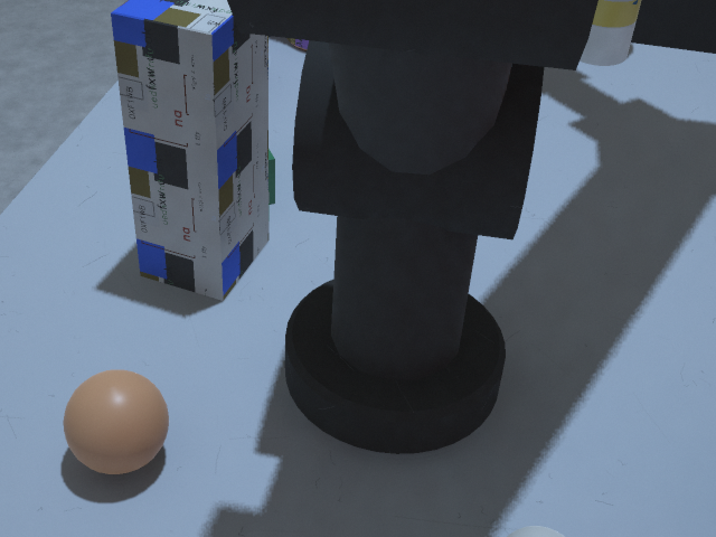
### The box at <194, 140> or the ball at <115, 422>: which one is nearer the camera?
(A) the box
(B) the ball
B

### how far away is the spot at <540, 57> from the camera in this shot
(A) 0.30 m
(B) 0.62 m
(C) 1.28 m
A

### How much larger is the depth of the spot at <223, 177> than that of the spot at <530, 140>?
(A) 0.28 m
(B) 0.51 m
(C) 0.93 m
(D) 0.15 m
D

### Please tell me whether the spot at <137, 112> or the spot at <93, 397> is farther from the camera.
(A) the spot at <137, 112>
(B) the spot at <93, 397>
A

### Compute the depth of the spot at <324, 431> in camera coordinates.
(A) 1.22 m
(B) 0.56 m
(C) 0.12 m
(D) 0.26 m
B

### Report the depth value at the spot at <660, 482>.
(A) 1.16 m
(B) 0.12 m
(C) 0.26 m
(D) 0.55 m
D

### If you measured straight from the box at <194, 140> to the ball at <115, 422> with a ruler, what would you get?
(A) 0.18 m
(B) 0.11 m
A

